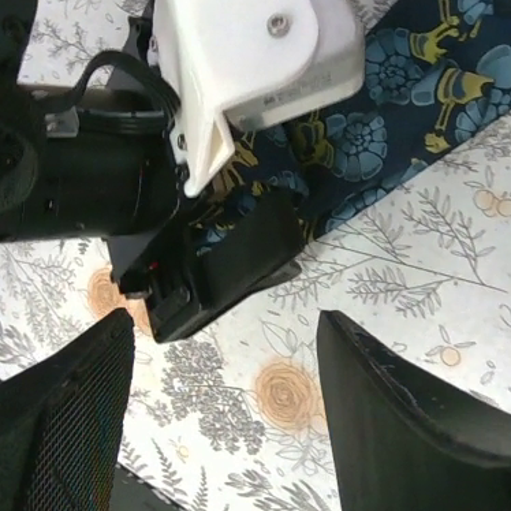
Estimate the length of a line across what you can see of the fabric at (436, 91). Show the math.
Physical size ≈ 7.3 cm
Edges: (382, 17), (471, 137)
Size in the image = sqrt((471 - 382)^2 + (137 - 17)^2) = 149 px
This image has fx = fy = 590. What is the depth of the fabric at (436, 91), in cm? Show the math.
Distance = focal length * physical size / size in the image = 590 * 7.3 / 149 = 28.9 cm
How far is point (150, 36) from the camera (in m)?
0.21
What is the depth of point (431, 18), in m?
0.27
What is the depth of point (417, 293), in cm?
29.3
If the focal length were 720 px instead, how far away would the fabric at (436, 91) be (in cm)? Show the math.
Distance = focal length * physical size / size in the image = 720 * 7.3 / 149 = 35.3 cm
